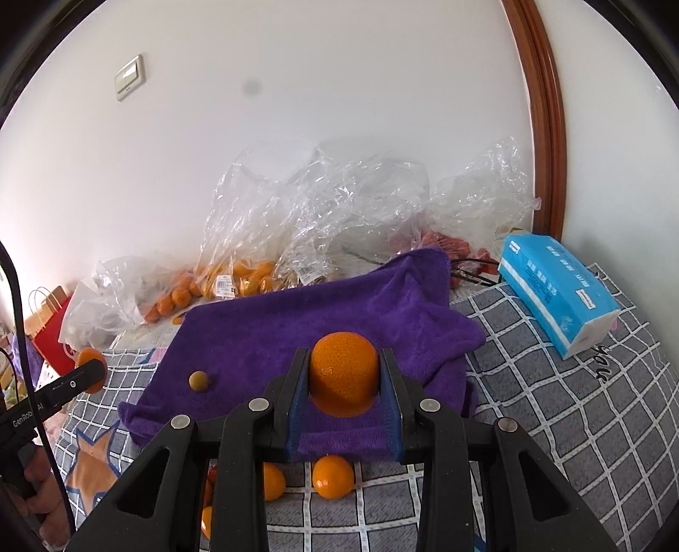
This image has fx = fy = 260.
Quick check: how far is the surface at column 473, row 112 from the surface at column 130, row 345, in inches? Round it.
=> 30in
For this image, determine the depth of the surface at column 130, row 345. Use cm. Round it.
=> 37cm
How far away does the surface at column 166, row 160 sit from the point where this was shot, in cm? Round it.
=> 38cm
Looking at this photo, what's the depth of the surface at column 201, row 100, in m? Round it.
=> 0.33m
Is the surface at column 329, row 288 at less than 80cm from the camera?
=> yes
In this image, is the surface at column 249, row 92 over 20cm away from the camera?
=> yes
